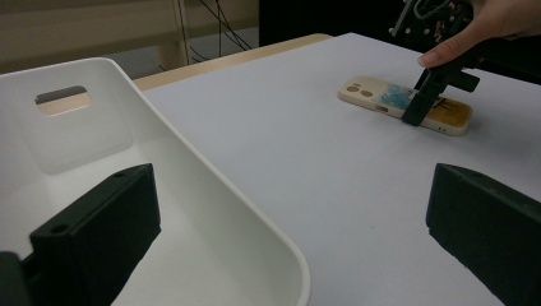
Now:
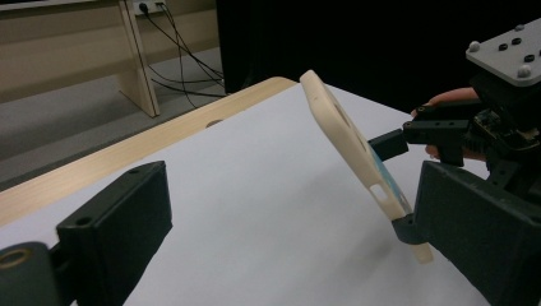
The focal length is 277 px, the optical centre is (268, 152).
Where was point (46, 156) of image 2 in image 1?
hidden
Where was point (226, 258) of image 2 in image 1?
[280, 132]
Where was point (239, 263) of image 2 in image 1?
[291, 135]
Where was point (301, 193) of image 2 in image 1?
[343, 102]
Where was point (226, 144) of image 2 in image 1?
[276, 69]
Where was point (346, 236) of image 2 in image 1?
[383, 129]
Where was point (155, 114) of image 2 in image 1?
hidden
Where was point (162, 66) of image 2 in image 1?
[200, 46]
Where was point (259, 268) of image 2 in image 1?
[308, 139]
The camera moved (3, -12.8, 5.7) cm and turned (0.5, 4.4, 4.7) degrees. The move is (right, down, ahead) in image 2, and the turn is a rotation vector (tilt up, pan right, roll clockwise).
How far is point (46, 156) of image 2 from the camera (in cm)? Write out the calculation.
Match in image 1: hidden, so can't triangulate
Estimated depth ≈ 143.1 cm
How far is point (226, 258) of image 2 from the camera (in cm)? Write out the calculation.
Match in image 1: (280, 132)
Lens distortion: small
With the camera's turn undone = (280, 132) rotated by (-0.5, -4.4, -4.7) degrees = (257, 134)
Disparity in y = 134 − 258 = -124 px
Pixels from centre = 134 − 152 = -18 px
Depth = (focal length × move down − pixels from centre × move ahead) ÷ disparity = (277 × (-12.8) − (-18) × 5.7) ÷ (-124) = (-3545.6 − (-102.6)) ÷ (-124) = -3443 ÷ (-124) = 27.8 cm
